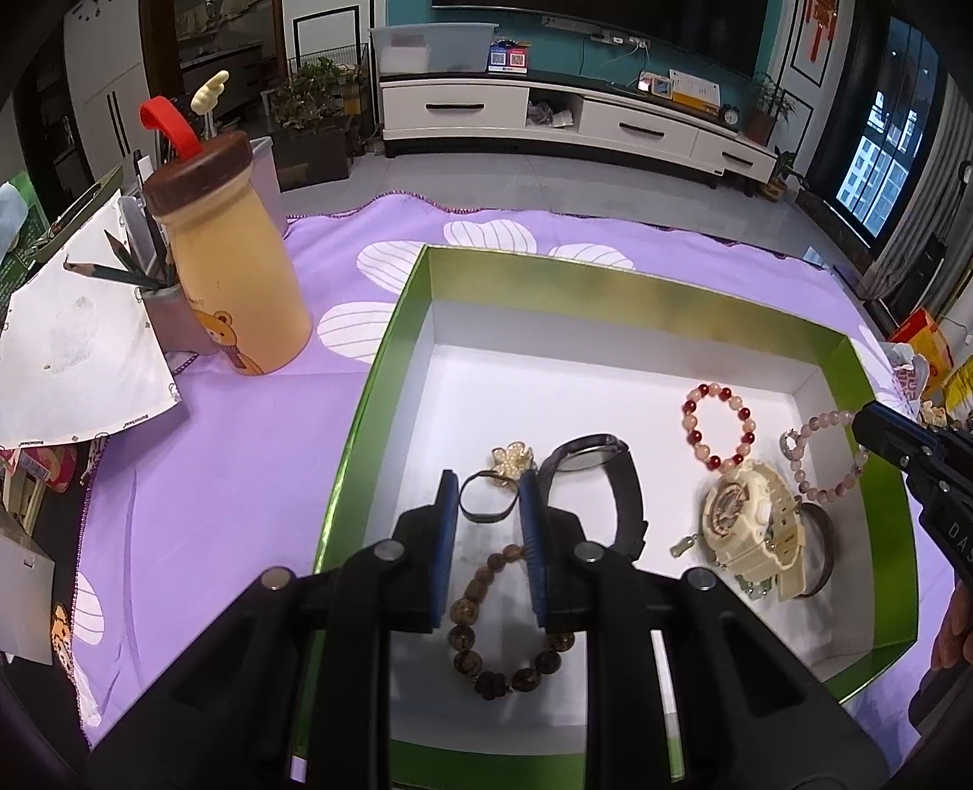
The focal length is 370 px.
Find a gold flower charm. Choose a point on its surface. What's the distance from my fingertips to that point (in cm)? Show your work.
Where the fingertips would meet: pixel (485, 482), depth ≈ 13.1 cm
Gold flower charm: pixel (511, 462), depth ≈ 17.6 cm
Forward = object depth − fingertip depth = 17.6 − 13.1 = 4.5 cm
Right of the fingertips ≈ 1.2 cm
Down from the fingertips ≈ 0.2 cm
Straight-line distance = √(forward² + right² + down²) = √(4.5² + 1.2² + 0.2²) = 4.7 cm
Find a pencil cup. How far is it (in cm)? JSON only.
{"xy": [177, 327], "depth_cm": 18.4}
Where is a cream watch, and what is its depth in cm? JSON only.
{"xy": [754, 536], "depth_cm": 12.4}
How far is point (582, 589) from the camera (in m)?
0.071
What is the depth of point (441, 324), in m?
0.208
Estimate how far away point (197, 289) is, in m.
0.150
